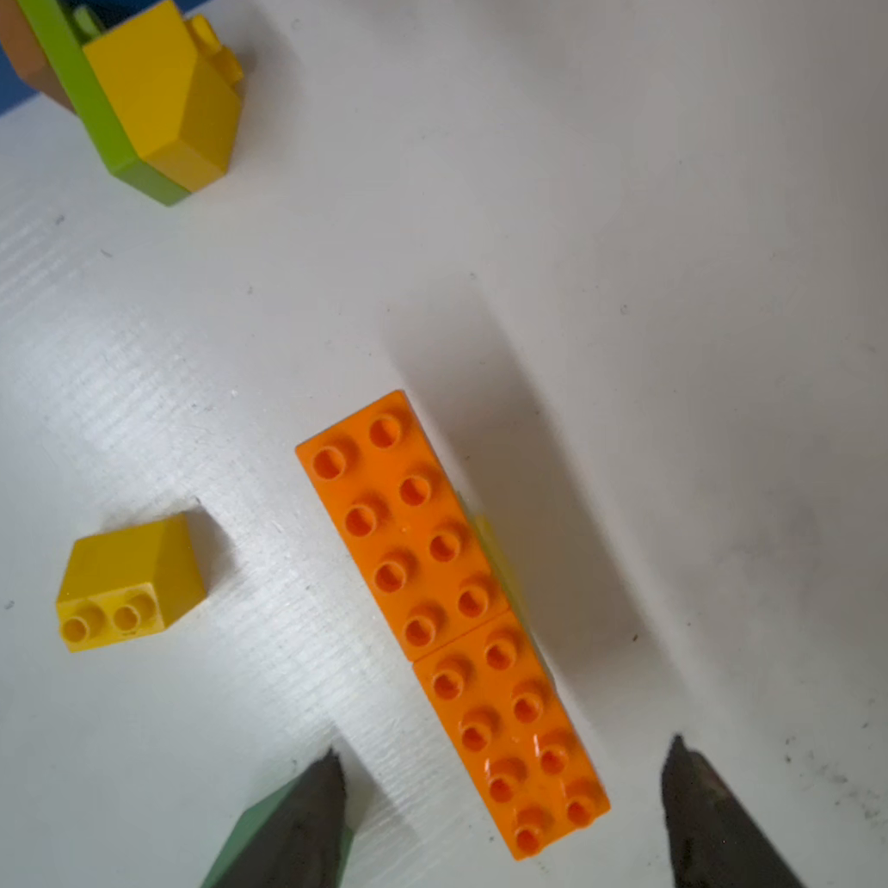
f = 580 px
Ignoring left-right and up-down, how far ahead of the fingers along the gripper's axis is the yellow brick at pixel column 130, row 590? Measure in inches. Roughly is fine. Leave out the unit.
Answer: 3
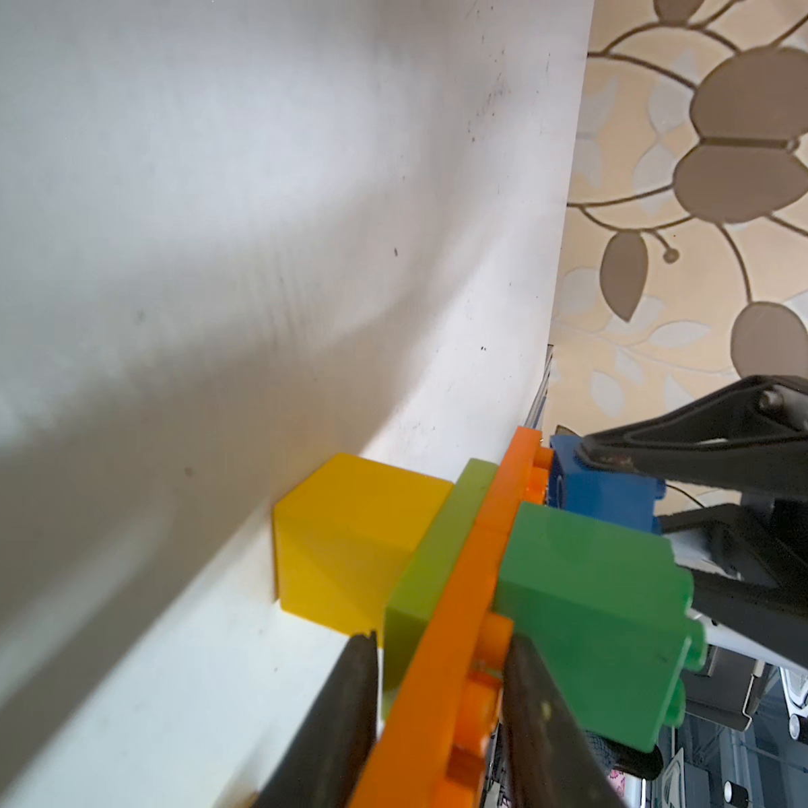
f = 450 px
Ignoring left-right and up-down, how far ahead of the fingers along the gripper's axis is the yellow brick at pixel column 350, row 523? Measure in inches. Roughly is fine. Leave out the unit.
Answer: 1
